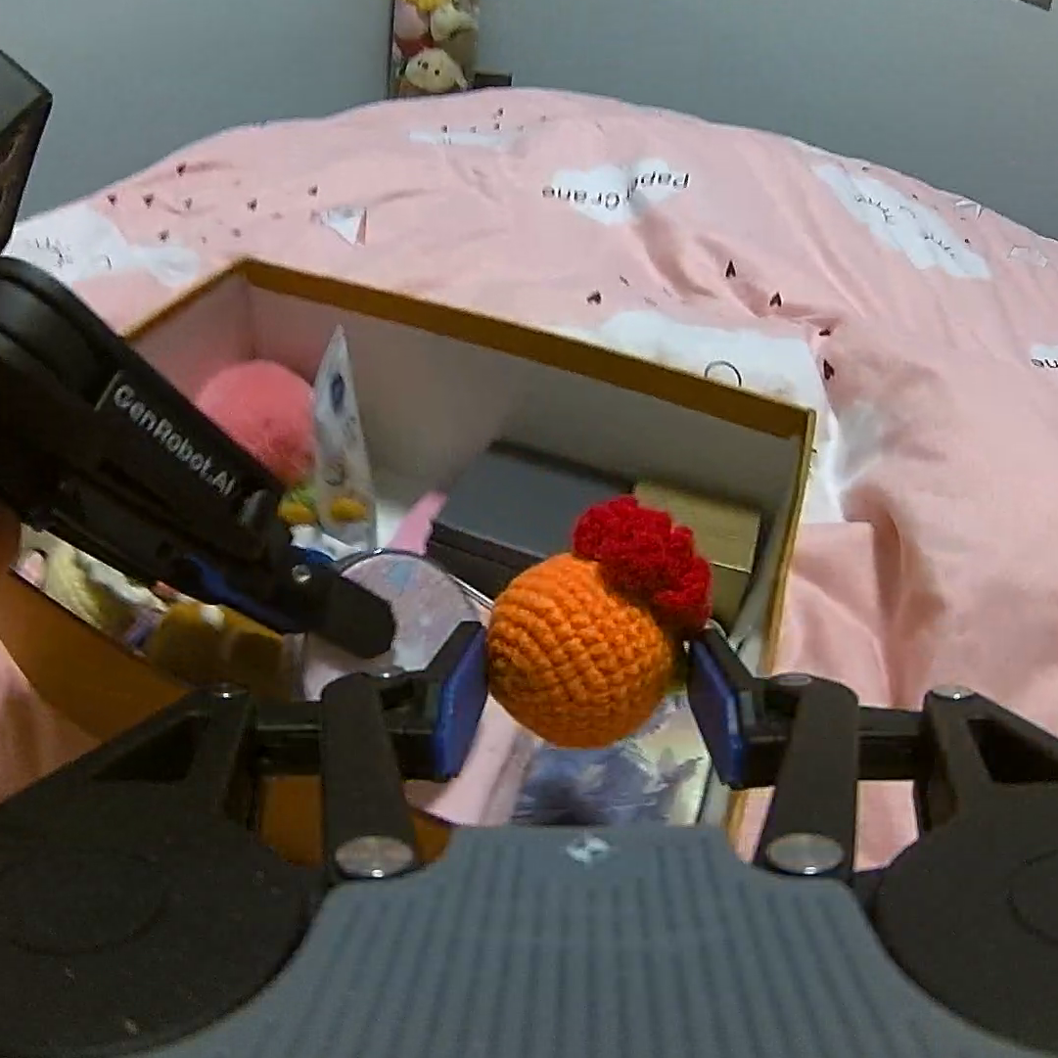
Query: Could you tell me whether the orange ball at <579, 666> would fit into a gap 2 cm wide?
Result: no
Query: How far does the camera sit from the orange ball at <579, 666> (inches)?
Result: about 5.1 in
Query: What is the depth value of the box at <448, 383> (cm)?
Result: about 34.3 cm
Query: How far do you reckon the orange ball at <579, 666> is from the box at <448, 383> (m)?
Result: about 0.236 m
